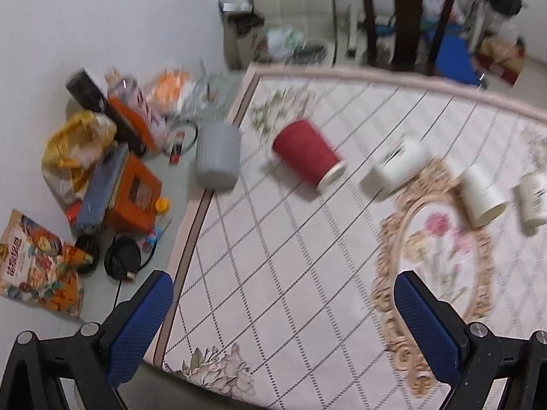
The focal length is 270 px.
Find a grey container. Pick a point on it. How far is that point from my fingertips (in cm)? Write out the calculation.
Where the fingertips would meet: pixel (281, 263), depth ≈ 13.1 cm
Grey container: pixel (217, 160), depth ≈ 44.2 cm
Ahead = object depth - fingertip depth = 44.2 - 13.1 = 31.1 cm
Right of the fingertips ≈ -10.7 cm
Down from the fingertips ≈ -9.0 cm
Total distance = sqrt(ahead^2 + right^2 + down^2) = sqrt(31.1^2 + (-10.7)^2 + (-9.0)^2) = 34.1 cm
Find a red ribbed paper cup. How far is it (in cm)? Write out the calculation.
Position in the image: (300, 146)
Edges: (294, 170), (324, 140)
Size in pixels = sqrt((324 - 294)^2 + (170 - 140)^2) = 42 px
Physical size ≈ 7.1 cm
Depth = focal length * physical size / size in pixels = 270 * 7.1 / 42 = 45.6 cm
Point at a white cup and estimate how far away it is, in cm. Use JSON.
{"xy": [485, 203], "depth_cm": 33.8}
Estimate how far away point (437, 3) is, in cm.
132.9
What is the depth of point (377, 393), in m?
0.296
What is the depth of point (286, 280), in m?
0.403
